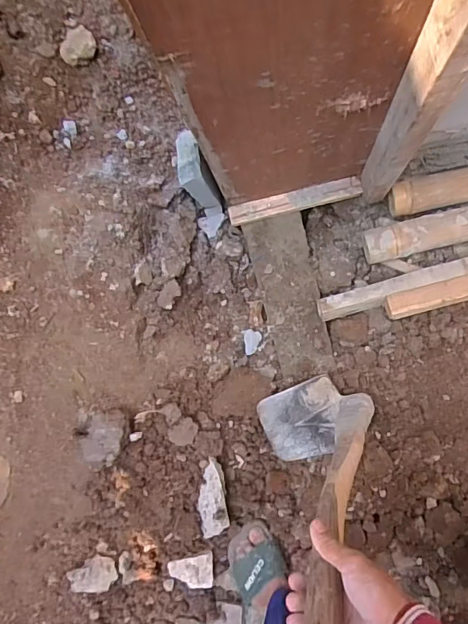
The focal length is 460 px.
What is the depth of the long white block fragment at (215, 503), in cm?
92.8
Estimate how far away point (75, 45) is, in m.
0.786
